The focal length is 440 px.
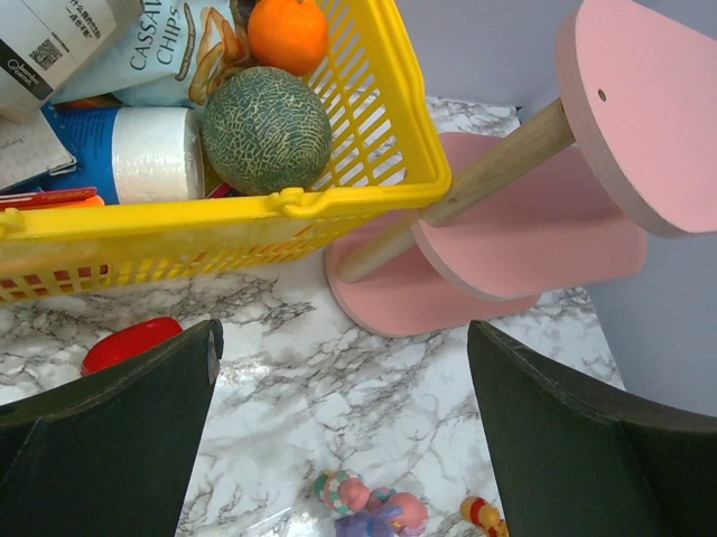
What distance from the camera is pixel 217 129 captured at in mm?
380

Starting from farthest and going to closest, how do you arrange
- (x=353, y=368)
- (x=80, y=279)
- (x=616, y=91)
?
1. (x=353, y=368)
2. (x=80, y=279)
3. (x=616, y=91)

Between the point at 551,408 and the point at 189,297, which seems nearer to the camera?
the point at 551,408

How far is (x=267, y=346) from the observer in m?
0.48

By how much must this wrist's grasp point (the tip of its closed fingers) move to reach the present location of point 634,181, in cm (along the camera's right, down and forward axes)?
(16.6, -7.3, 10.5)

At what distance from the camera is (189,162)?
0.37 m

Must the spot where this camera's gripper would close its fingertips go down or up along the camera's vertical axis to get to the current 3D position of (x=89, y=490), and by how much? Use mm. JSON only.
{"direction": "down", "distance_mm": 20}

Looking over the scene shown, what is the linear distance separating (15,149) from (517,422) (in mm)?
363

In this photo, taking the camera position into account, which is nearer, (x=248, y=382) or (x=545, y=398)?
(x=545, y=398)

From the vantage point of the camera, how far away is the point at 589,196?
54.4 cm

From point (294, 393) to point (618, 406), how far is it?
1.440ft

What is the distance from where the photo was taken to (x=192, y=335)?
12.6 centimetres

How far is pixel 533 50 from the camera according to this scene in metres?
0.75

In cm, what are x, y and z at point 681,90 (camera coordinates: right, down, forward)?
(24.4, -14.0, 33.0)

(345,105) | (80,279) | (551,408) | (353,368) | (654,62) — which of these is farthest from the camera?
(353,368)

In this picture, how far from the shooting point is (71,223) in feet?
0.71

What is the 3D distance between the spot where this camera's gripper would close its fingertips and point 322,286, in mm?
395

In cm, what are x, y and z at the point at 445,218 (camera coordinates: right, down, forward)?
(7.2, -4.8, 37.8)

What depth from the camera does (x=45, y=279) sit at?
330mm

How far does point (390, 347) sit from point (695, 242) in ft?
1.80

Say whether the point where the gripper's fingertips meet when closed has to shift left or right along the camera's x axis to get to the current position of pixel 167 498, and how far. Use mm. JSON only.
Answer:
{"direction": "left", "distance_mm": 42}

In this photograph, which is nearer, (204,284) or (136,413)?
(136,413)

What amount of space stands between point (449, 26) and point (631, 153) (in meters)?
0.47

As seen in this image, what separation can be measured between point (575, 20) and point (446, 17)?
395 mm

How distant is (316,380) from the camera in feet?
1.64

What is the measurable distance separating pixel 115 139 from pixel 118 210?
0.533 ft

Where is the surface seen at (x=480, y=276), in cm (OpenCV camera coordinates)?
(10.8, 0.3, 40.0)
